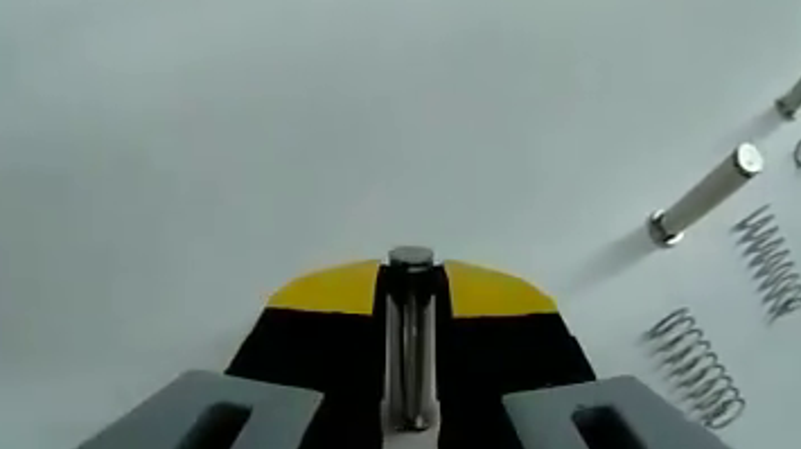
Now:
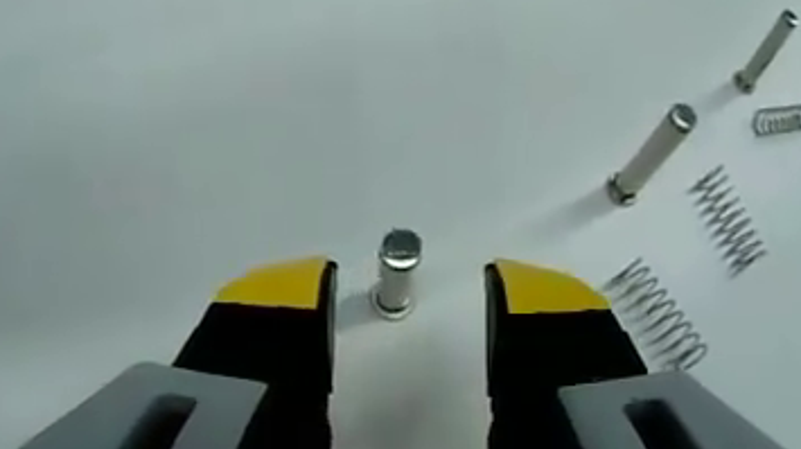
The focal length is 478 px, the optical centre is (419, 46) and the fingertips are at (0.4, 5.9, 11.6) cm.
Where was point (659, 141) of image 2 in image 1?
[717, 182]
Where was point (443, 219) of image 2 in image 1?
[460, 237]
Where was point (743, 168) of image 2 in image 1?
[786, 203]
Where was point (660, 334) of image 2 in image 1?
[696, 388]
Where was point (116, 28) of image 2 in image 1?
[109, 19]
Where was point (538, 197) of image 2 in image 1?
[574, 235]
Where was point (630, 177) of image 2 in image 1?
[676, 217]
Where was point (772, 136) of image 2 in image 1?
out of view
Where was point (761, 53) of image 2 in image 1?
out of view
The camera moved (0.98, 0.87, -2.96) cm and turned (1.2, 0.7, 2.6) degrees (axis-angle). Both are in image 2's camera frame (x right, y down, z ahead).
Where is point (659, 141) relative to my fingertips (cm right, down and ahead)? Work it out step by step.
Same point in image 1: (717, 182)
Lens distortion: too large to triangulate
Depth by eye ≈ 16.3 cm
Right of the camera ≈ 9.2 cm
Down from the camera ≈ 3.6 cm
Offset = (right, down, depth) − fingertips = (9.2, 3.6, 16.3) − (0.4, 5.9, 11.6) = (8.8, -2.3, 4.7) cm
Between the fingers? no
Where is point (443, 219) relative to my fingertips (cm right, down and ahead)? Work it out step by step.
Same point in image 1: (460, 237)
Lens distortion: too large to triangulate
Depth by eye ≈ 18.5 cm
Right of the camera ≈ 1.0 cm
Down from the camera ≈ 7.1 cm
Offset = (right, down, depth) − fingertips = (1.0, 7.1, 18.5) − (0.4, 5.9, 11.6) = (0.6, 1.2, 6.9) cm
Between the fingers? no
